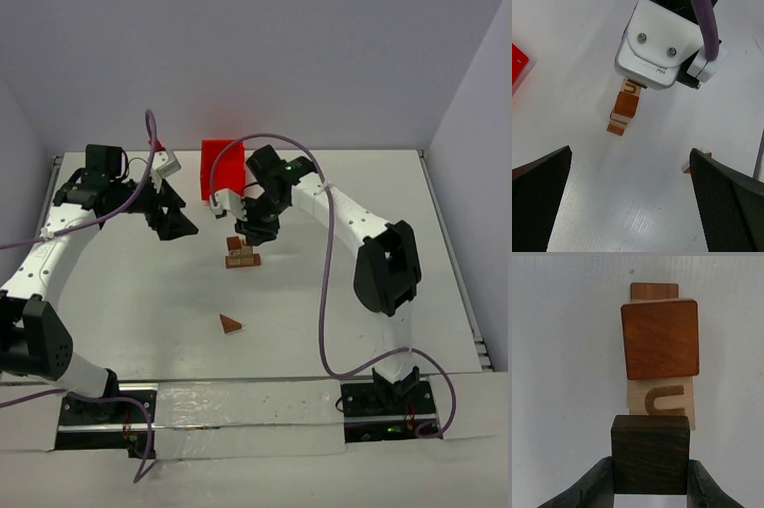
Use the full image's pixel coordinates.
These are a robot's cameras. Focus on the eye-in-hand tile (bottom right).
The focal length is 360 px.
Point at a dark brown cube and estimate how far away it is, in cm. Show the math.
Pixel: (650, 455)
Edge pixels: (650, 416), (650, 493)
Size in the image = 493 - 416 = 77 px
Physical size ~ 3.2 cm
Depth = focal length * physical size / size in the image = 360 * 3.2 / 77 = 15.0 cm
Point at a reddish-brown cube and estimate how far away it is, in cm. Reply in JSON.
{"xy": [659, 339], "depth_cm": 14.1}
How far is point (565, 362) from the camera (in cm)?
24.4
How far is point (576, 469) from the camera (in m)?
0.27
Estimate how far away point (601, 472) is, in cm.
12.2
